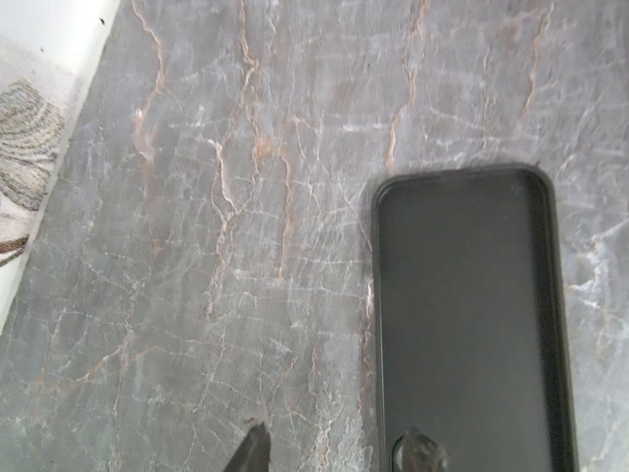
Q: Holding the gripper still, which way must the phone be shifted, left or right as the camera sees it, to end up at the gripper?
(A) left
(B) right
A: (A) left
Q: Relative to the phone, which way, left or right in the camera view, is the gripper's sideways misalignment?
(A) right
(B) left
A: (B) left
